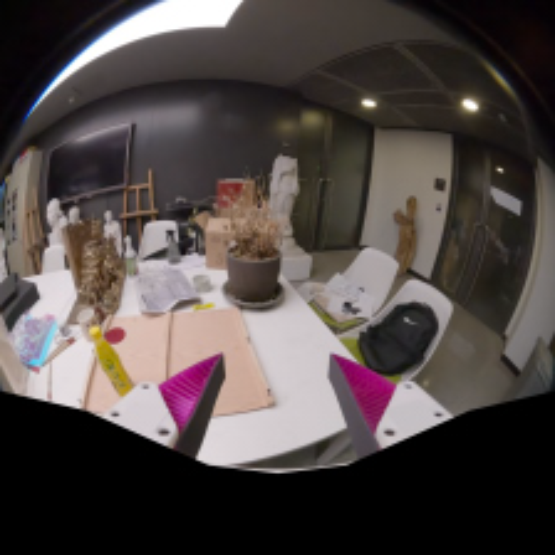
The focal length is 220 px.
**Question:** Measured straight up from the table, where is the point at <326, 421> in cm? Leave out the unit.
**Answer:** 0.0

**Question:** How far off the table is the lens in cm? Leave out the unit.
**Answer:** 50.8

